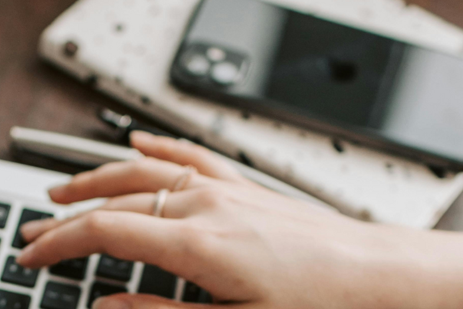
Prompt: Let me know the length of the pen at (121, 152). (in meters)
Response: Around 0.137 meters.

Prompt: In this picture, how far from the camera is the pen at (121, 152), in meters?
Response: Around 0.350 meters.

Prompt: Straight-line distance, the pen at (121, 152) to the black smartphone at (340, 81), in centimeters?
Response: Around 10.1 centimeters.

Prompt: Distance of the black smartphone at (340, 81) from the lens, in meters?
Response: Around 0.364 meters.

